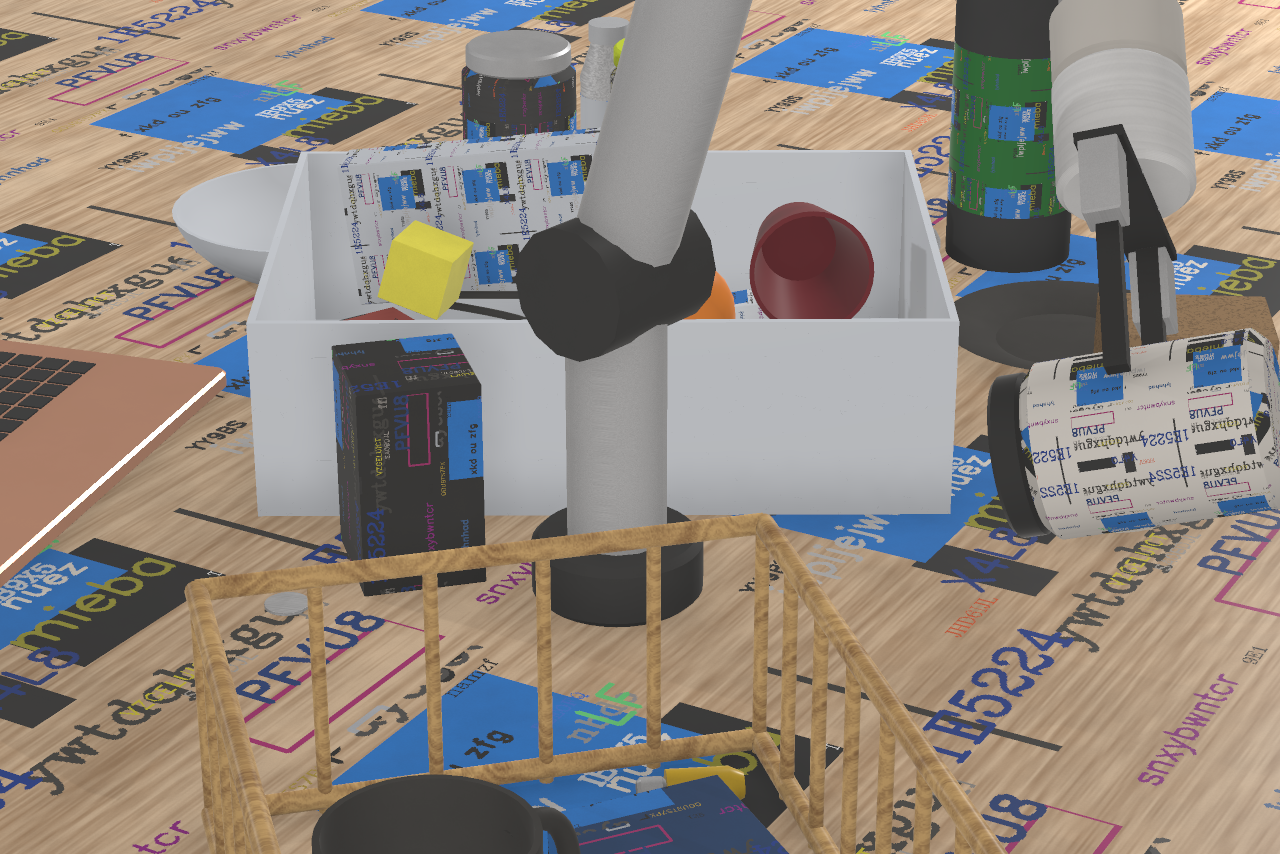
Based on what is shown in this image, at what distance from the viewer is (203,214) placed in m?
2.039

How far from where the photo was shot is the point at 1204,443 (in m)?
1.257

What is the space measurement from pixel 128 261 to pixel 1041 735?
870 mm

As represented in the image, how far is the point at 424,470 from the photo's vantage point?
1549 mm

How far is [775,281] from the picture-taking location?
72.17 inches

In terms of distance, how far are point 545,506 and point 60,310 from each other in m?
0.465

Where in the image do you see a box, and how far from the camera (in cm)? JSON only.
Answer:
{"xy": [408, 453], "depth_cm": 154.3}

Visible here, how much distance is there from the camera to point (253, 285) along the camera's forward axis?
1.997 metres

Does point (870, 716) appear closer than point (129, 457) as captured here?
Yes

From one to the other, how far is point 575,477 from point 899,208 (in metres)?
0.456

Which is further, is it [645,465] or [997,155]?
[997,155]

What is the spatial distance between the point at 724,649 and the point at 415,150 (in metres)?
0.458

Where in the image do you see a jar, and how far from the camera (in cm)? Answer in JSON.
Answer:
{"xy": [1138, 437], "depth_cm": 126.6}

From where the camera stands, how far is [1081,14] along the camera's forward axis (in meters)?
1.389

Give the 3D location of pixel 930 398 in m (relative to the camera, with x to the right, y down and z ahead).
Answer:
(0.165, -0.016, 1.635)

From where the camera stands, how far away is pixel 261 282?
65.82 inches

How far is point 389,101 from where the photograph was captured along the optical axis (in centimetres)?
237.7

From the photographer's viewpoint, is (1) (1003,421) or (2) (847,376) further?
(2) (847,376)

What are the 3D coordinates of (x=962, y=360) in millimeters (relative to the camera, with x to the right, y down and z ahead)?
(210, -43, 1873)
